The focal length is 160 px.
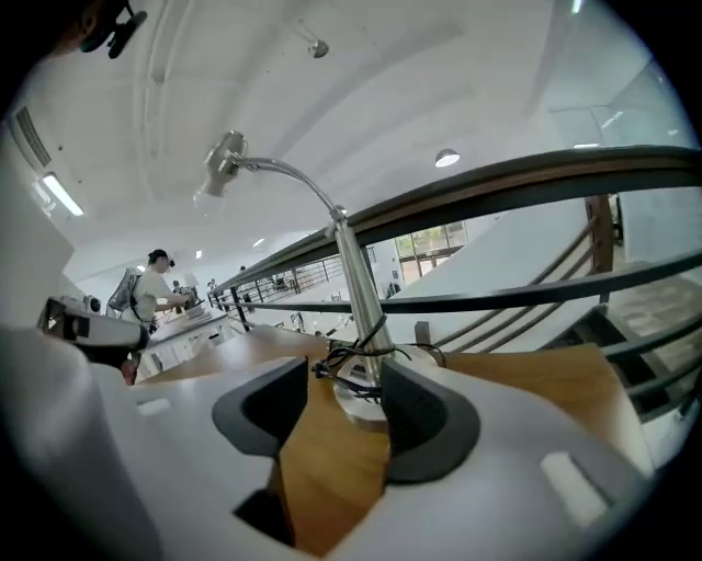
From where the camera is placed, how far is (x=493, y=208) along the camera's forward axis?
20.9 centimetres

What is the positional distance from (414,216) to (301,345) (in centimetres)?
41.9

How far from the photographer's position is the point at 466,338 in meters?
1.49

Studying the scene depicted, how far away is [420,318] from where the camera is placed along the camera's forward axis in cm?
188.4

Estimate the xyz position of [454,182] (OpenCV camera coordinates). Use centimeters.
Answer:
(17.3, -16.0, 22.6)

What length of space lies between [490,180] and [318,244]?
1.326 ft

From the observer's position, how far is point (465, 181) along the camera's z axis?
0.21m

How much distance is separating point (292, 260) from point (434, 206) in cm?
46.3

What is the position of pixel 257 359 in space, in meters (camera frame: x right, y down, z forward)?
(-0.254, 0.222, 0.394)

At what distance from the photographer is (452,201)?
0.23m

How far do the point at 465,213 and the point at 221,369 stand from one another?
26.81 inches

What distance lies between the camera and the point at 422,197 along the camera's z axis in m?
0.26

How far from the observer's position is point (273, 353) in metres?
0.42

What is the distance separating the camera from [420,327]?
1850 millimetres

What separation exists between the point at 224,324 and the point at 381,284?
6.95 m

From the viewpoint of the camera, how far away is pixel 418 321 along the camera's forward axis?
6.152 feet

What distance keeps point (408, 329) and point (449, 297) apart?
72.10 inches

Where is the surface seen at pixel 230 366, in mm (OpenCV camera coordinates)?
(-333, 245, 374)
